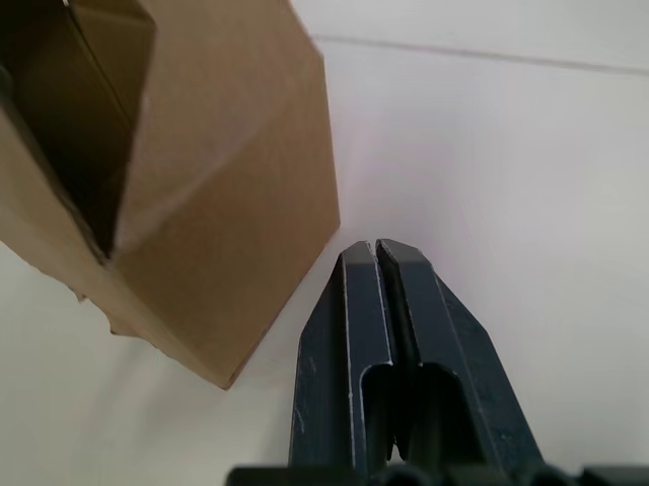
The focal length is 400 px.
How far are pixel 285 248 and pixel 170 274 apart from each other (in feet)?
0.127

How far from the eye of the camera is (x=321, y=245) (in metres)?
0.125

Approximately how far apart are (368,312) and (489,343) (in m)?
0.020

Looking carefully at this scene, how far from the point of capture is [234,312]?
9.4cm

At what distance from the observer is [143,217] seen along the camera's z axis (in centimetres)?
6.1

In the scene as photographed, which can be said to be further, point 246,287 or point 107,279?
point 246,287

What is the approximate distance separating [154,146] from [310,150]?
4.1cm

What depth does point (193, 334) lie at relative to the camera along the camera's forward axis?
81 millimetres

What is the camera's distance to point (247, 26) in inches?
2.73

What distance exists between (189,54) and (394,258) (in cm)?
5.0

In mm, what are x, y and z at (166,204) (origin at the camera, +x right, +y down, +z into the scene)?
(-25, -6, 63)

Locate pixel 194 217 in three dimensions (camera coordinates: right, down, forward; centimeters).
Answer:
(-2.2, -0.4, 6.8)

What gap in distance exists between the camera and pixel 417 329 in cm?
6.2

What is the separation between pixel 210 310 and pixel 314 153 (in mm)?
44

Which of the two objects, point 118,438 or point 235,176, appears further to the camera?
point 118,438

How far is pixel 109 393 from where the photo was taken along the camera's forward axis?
11.2 centimetres

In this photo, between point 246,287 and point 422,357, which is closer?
point 422,357

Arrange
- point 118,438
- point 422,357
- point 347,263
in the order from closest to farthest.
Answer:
point 422,357, point 347,263, point 118,438

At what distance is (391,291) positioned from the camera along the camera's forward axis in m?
0.071

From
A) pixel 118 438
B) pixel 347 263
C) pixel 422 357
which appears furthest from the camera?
pixel 118 438

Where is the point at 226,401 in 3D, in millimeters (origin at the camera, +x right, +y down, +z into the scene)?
(-26, 43, 107)

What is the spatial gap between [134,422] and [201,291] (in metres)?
0.057

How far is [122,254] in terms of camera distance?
5.9 centimetres
